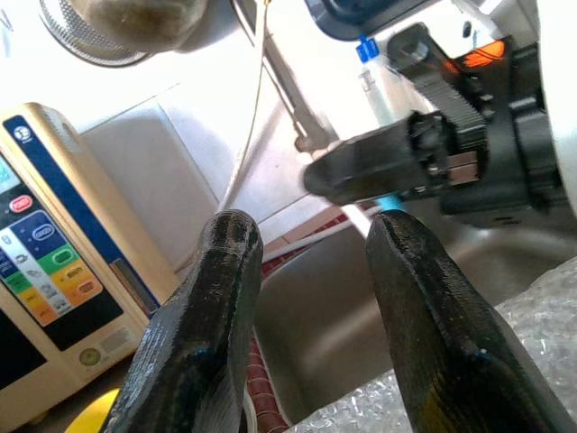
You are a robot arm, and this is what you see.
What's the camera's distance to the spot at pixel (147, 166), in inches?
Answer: 20.8
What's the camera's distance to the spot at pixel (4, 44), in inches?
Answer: 18.7
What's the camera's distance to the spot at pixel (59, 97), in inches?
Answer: 19.5
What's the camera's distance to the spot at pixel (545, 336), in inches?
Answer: 6.0
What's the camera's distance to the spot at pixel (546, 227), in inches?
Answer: 18.8
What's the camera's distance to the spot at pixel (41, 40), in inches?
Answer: 19.0
